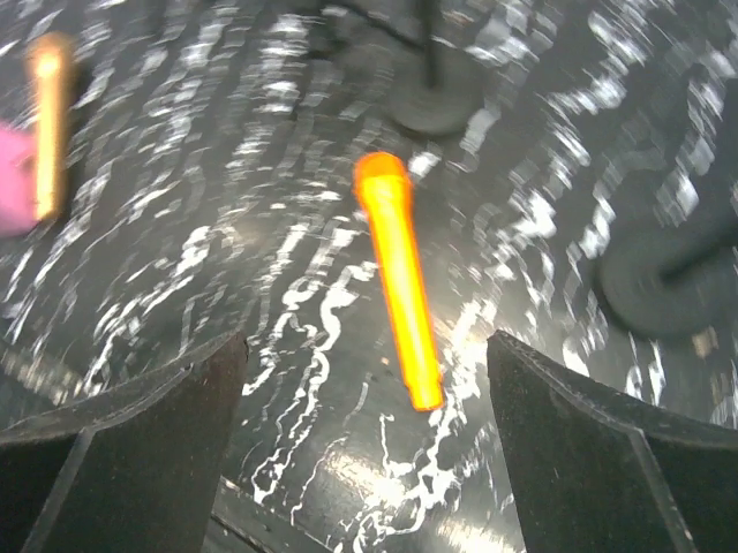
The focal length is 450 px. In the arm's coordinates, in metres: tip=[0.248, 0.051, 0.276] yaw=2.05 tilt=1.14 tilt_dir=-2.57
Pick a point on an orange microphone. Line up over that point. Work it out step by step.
Orange microphone: at (383, 181)
Where the gripper would land: (421, 381)
Gap right in the image ≈ -0.027 m
Gap up in the image ≈ 0.175 m
Image right, in the arm's axes = (cos(yaw), sin(yaw)) = (cos(2.05), sin(2.05)) = (-0.461, 0.887)
Image up, in the arm's axes = (-sin(yaw), cos(yaw)) = (-0.887, -0.461)
Move = gap right · image right + gap up · image up = -0.027 · (-0.461, 0.887) + 0.175 · (-0.887, -0.461) = (-0.143, -0.105) m
New position = tip + move = (0.248, 0.051) + (-0.143, -0.105) = (0.105, -0.054) m
Length of the move = √((-0.143)² + (-0.105)²) = 0.177 m
Lined up before moving (within 0.02 m)? 0.177 ≥ 0.02, so no
